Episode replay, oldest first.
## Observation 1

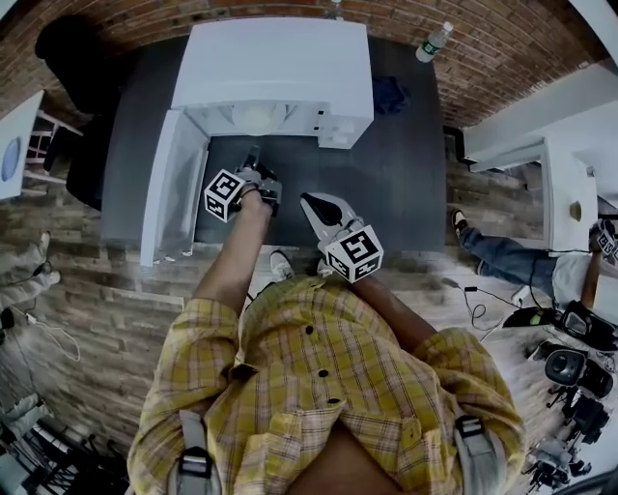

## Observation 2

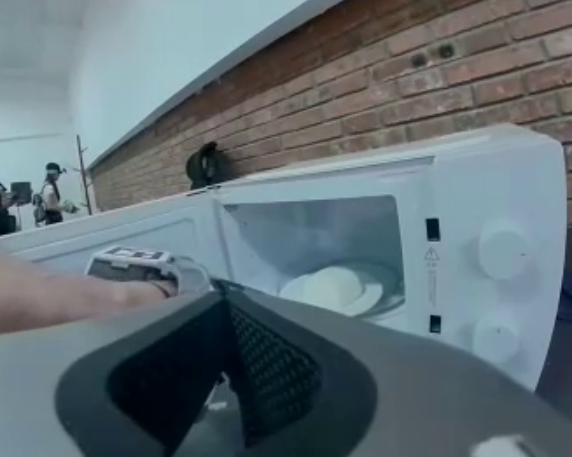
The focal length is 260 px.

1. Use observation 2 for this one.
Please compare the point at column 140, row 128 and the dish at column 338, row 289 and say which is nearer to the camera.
dish at column 338, row 289
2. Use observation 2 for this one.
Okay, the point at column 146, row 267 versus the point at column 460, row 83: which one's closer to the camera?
point at column 146, row 267
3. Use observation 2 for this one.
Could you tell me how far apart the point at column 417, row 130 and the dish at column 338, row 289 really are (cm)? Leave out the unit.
49.7
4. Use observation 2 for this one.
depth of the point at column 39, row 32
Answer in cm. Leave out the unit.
173.1
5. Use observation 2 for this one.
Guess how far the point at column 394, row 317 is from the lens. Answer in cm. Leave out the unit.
35.3
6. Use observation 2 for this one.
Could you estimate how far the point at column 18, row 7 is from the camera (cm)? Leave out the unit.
122.4
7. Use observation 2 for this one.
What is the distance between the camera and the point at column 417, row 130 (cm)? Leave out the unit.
64.6
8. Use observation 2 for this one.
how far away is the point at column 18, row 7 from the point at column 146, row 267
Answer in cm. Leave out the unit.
357.6
